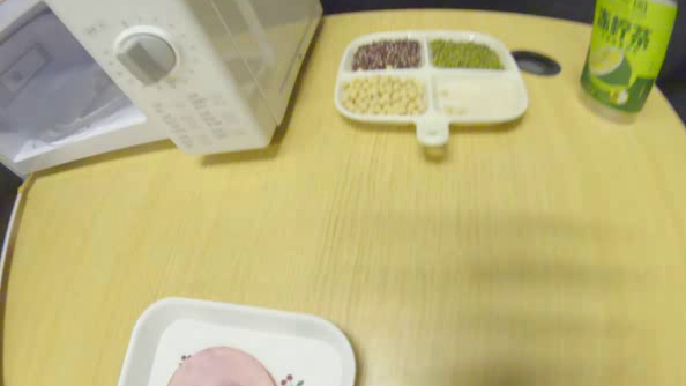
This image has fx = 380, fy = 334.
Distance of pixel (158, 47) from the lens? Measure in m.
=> 0.186 m
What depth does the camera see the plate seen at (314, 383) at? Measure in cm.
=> 17.2 cm
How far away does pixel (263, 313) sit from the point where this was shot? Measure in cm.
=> 19.3 cm
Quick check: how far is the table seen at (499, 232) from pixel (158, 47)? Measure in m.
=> 0.242 m
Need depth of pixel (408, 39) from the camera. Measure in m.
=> 0.349 m
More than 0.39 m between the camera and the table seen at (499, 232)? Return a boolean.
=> False
